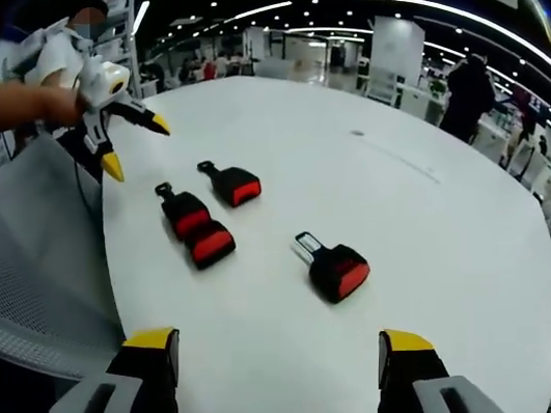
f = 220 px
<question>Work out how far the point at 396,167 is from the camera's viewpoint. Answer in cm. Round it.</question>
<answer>42 centimetres</answer>
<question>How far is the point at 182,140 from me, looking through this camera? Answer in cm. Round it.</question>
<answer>53 centimetres</answer>
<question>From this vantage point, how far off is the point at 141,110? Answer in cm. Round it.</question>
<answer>30 centimetres</answer>
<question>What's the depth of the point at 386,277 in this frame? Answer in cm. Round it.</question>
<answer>22 centimetres</answer>
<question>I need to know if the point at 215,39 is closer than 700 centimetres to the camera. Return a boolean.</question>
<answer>true</answer>
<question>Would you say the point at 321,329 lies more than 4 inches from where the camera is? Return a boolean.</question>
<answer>true</answer>
